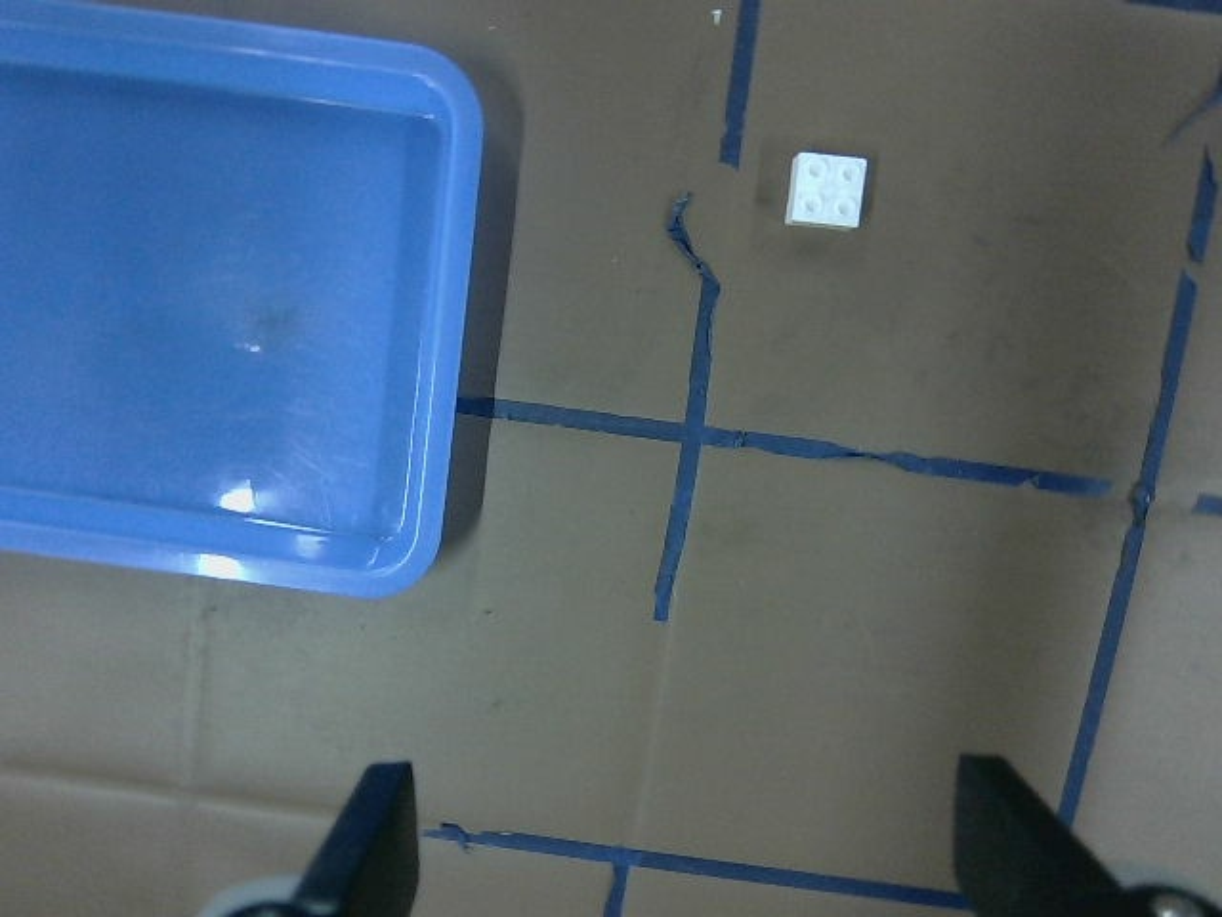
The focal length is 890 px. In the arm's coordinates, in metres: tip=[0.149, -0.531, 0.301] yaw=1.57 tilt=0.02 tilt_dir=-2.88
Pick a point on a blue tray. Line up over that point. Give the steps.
Blue tray: pixel (239, 201)
Going straight down, the gripper lands at: (643, 516)
Error right in the image ≈ -0.197 m
Error up in the image ≈ 0.166 m
Image right, in the arm's axes = (cos(yaw), sin(yaw)) = (cos(1.57), sin(1.57)) = (0.001, 1.000)
Image up, in the arm's axes = (-sin(yaw), cos(yaw)) = (-1.000, 0.001)
Move = error right × image right + error up × image up = -0.197 × (0.001, 1.000) + 0.166 × (-1.000, 0.001) = (-0.166, -0.197) m
Target = tip + move = (0.149, -0.531) + (-0.166, -0.197) = (-0.017, -0.728) m
Distance to move = √((-0.166)² + (-0.197)²) = 0.258 m
Lined up before the move (within 0.02 m)? 0.258 ≥ 0.02, so no
